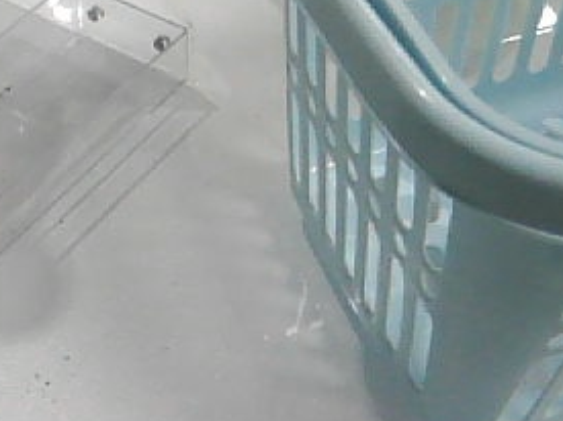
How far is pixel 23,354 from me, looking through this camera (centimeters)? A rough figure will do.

The camera is 42 centimeters from pixel 23,354.

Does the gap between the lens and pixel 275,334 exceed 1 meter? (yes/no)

No.

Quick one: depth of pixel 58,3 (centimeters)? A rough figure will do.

Roughly 58 centimeters.

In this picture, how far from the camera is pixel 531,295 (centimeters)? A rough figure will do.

Maybe 30 centimeters.

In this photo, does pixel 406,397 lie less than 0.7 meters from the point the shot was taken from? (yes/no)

Yes.

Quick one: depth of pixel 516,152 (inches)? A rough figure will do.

Pixel 516,152 sits about 10 inches away.

